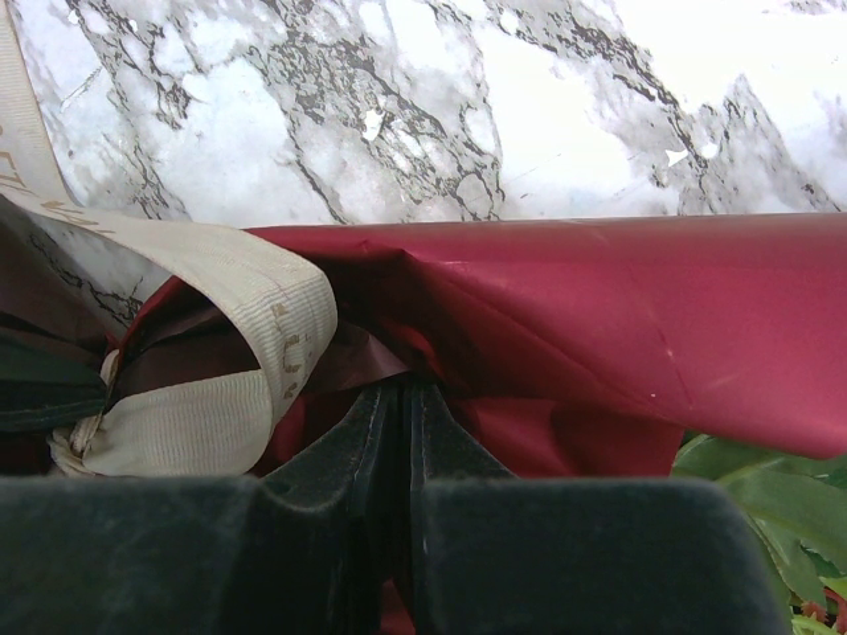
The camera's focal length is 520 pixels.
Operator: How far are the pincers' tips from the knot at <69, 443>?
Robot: 84 millimeters.
